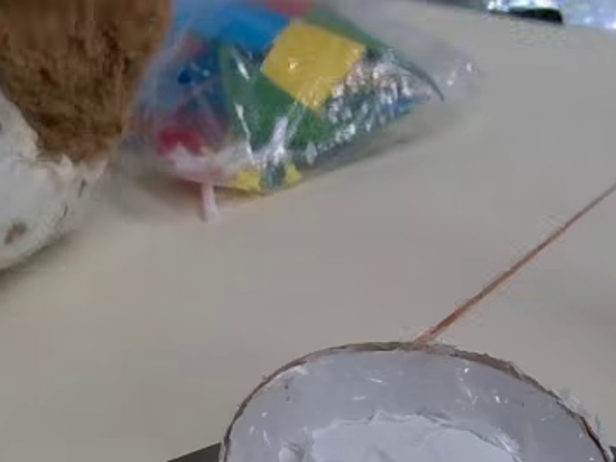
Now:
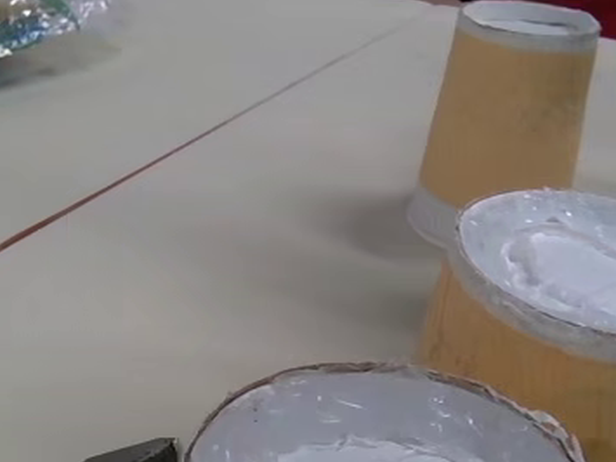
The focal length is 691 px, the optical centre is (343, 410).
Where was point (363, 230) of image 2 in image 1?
out of view
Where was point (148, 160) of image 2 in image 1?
[534, 242]
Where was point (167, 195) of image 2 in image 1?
[569, 284]
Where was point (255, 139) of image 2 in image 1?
out of view
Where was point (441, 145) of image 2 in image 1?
out of view
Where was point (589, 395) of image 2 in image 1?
out of view
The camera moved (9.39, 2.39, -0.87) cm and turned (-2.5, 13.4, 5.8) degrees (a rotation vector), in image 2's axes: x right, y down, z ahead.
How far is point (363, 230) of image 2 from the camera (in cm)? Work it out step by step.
Match in image 1: out of view, so can't triangulate
Depth by eye ≈ 28.8 cm
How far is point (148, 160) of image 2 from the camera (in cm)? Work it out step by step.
Match in image 1: (534, 242)
Lens distortion: small
Corrected for the turn = (534, 242) rotated by (2.5, -13.4, -5.8) degrees = (350, 206)
Parallax in x = 350 - 148 = 202 px
Pixels from centre = 350 - 343 = 7 px
Depth = (focal length · move right - pixels from centre · move ahead) / parallax = (691 · 9.39 - 7 · (-0.87)) / 202 = (6488.49 - (-6.09)) / 202 = 6494.58 / 202 = 32.2 cm
